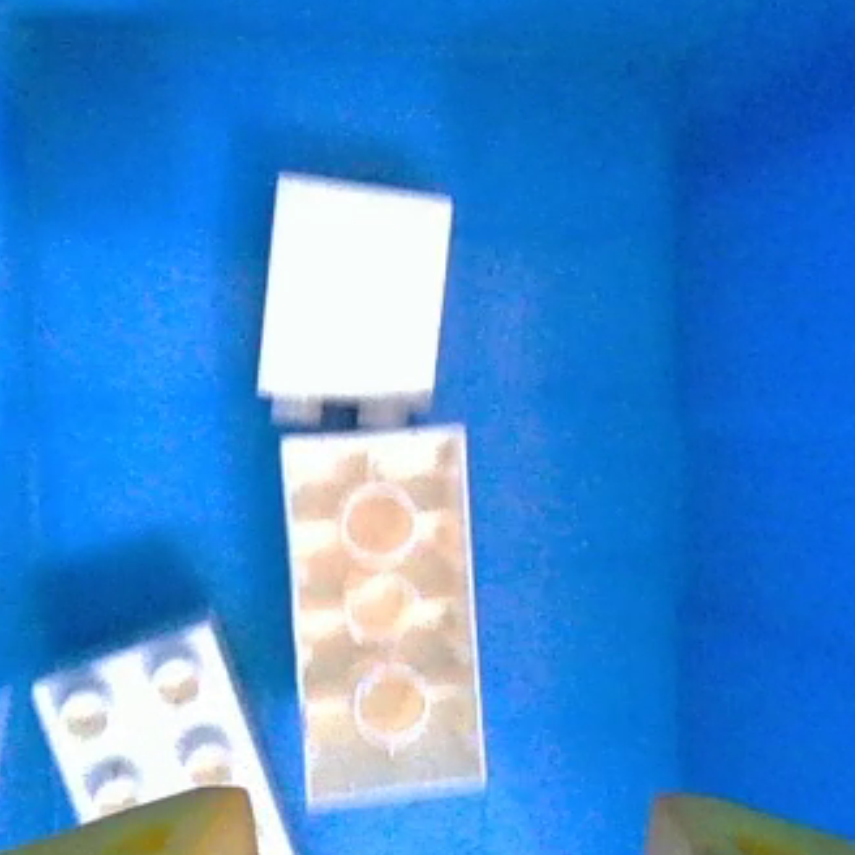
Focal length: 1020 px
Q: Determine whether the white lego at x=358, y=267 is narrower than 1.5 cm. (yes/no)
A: no
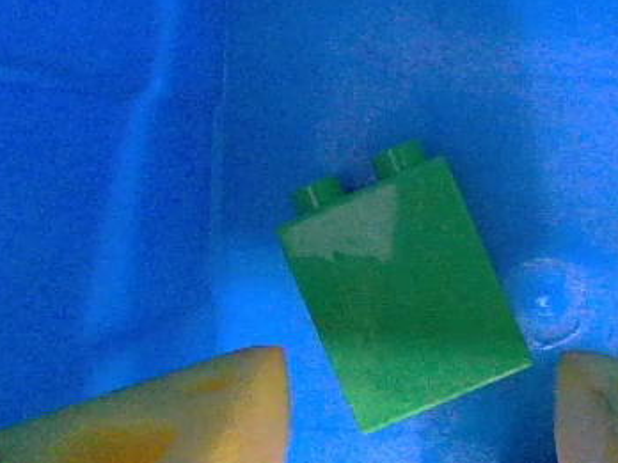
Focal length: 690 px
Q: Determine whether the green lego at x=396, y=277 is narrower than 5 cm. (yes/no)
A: yes
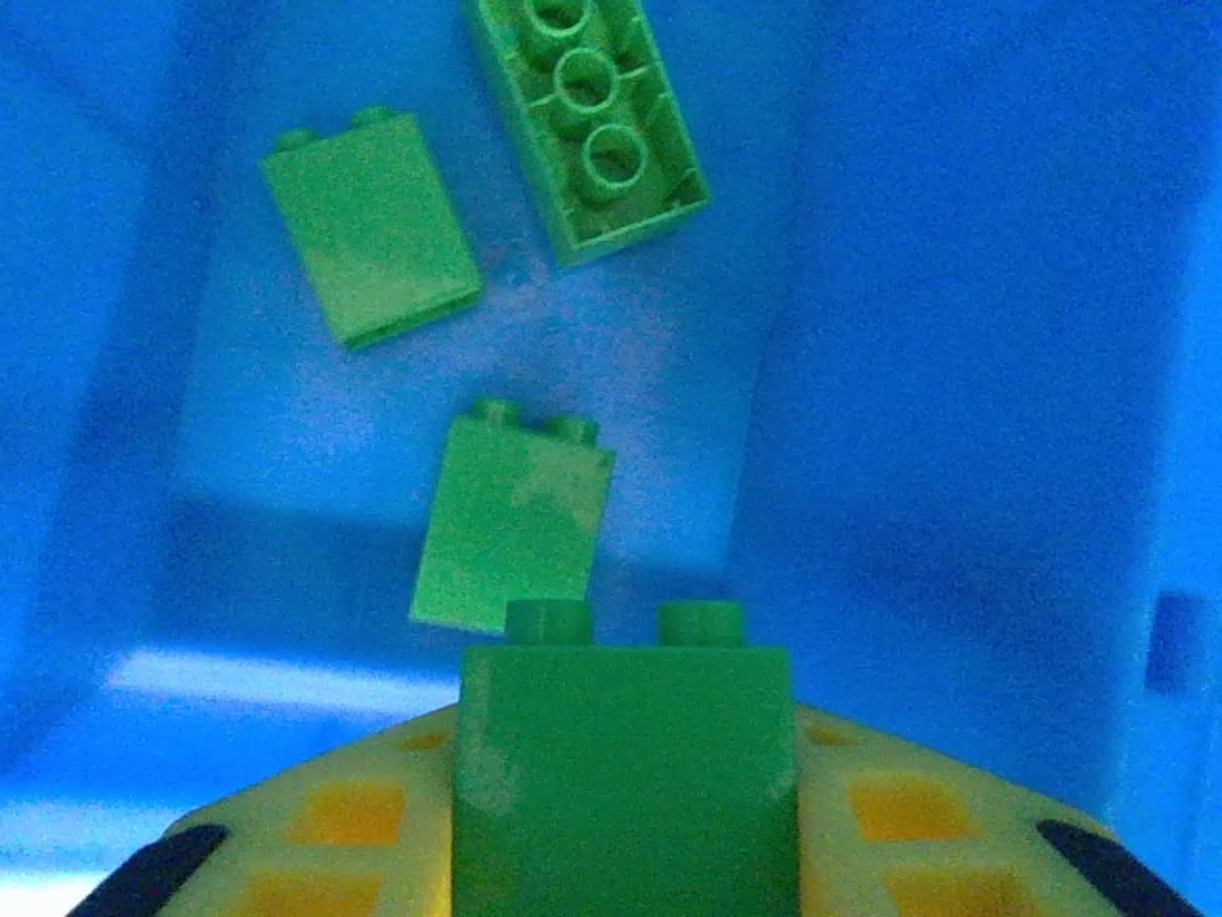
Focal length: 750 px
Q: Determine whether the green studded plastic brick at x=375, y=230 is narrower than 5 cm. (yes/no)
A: yes
